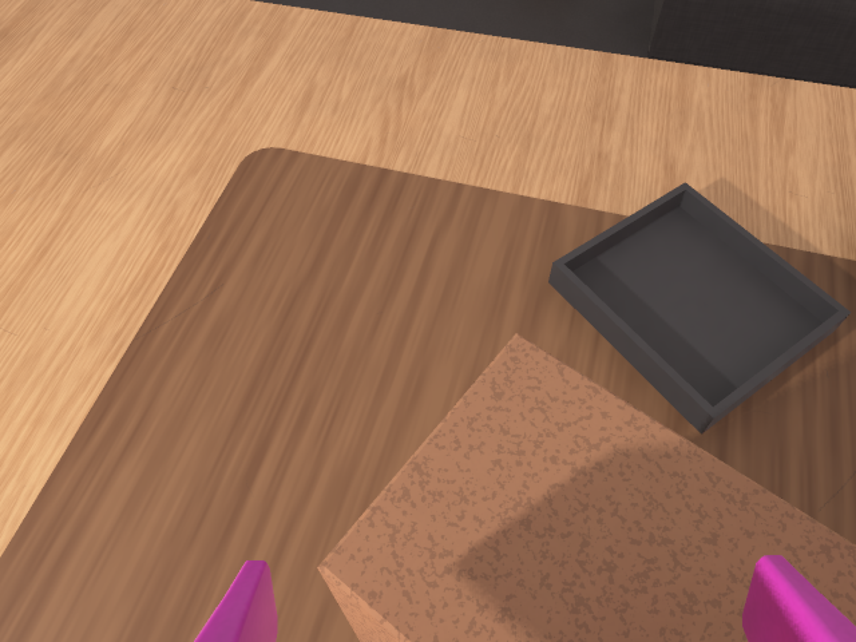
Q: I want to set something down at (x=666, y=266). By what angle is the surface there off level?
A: 0°
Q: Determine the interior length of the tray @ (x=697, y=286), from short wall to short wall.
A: 3.6 inches
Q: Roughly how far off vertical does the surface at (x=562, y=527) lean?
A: 90°
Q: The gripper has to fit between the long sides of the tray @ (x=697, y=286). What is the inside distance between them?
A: 3.2 inches
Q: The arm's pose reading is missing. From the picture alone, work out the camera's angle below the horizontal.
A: 57°
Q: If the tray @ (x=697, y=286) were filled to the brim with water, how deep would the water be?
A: 0.5 inches
